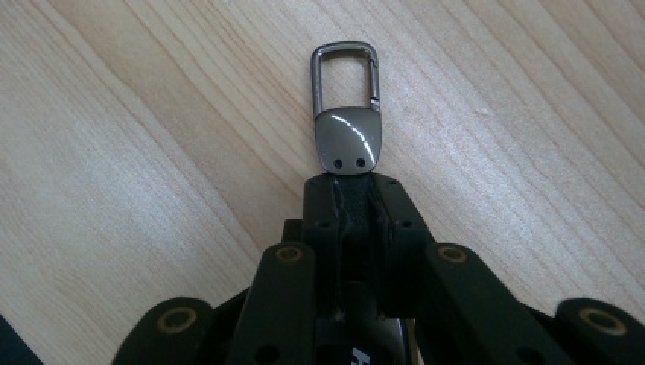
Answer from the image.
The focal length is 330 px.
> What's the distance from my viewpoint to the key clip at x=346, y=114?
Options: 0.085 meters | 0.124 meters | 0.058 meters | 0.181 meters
0.085 meters
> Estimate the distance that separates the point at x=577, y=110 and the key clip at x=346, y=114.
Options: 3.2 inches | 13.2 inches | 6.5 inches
3.2 inches
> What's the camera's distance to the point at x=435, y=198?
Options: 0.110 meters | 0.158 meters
0.110 meters
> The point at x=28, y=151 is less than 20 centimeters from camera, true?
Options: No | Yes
Yes
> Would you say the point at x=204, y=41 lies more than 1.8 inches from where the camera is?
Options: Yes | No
Yes
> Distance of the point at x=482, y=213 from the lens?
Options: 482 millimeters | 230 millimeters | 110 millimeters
110 millimeters
